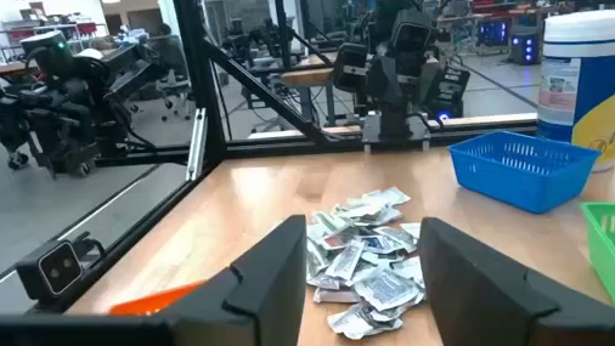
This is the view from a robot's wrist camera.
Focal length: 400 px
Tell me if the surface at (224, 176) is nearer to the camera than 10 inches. nope
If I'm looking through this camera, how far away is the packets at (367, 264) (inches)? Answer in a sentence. From the viewpoint of this photo, the packets at (367, 264) are 15.5 inches away.
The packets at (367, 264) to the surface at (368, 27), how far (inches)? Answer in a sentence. A string stretched from the packets at (367, 264) to the surface at (368, 27) would measure 14.1 inches.
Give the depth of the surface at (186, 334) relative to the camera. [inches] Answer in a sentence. The photo places the surface at (186, 334) at a depth of 1.6 inches.
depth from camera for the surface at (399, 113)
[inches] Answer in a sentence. By my estimate, the surface at (399, 113) is 27.9 inches from the camera.
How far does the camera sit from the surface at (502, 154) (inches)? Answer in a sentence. In camera coordinates, the surface at (502, 154) has a depth of 23.3 inches.
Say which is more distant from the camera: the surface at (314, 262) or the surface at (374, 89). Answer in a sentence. Of the surface at (314, 262) and the surface at (374, 89), the one farther from the camera is the surface at (374, 89).
